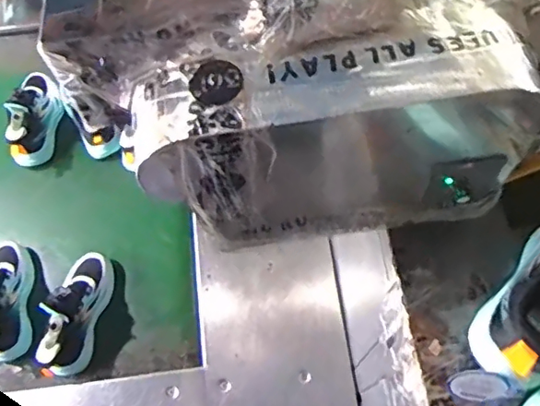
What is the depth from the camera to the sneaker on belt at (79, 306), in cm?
90.7
